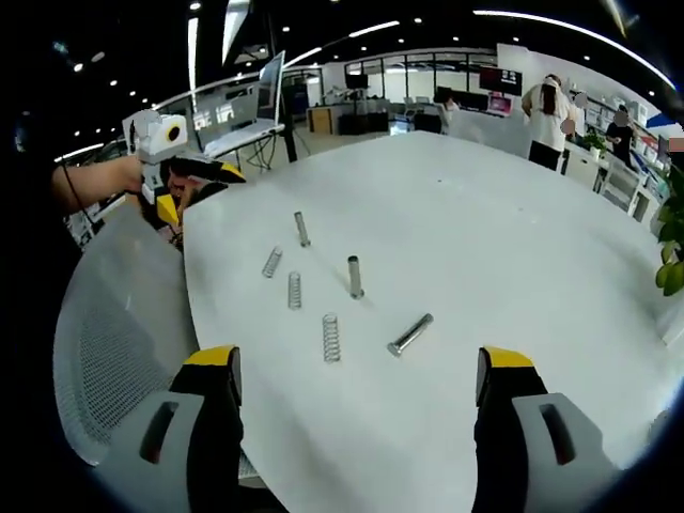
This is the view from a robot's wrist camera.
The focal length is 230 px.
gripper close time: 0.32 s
Please report the distance between the lens and pixel (x=330, y=362). Report lengths in cm. Answer: 20.0 cm
how far away is pixel (x=192, y=266) from the camera in this shot
Report lengths in cm. Answer: 31.6 cm
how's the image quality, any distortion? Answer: strong fisheye distortion with dark corners
what depth is the spring at (x=330, y=337) at
Report lengths in cm. Answer: 22.3 cm
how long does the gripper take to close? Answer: the gripper takes 0.32 s to close.
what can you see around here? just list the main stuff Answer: white table, metal springs, metal pins, gripper jaws, plants, people, screens
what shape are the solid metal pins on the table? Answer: they're slim cylinders with a wider flat head at one end.
Say how much deeper pixel (x=414, y=148) sits than pixel (x=369, y=323). Report lengths in cm. Answer: 53.4 cm
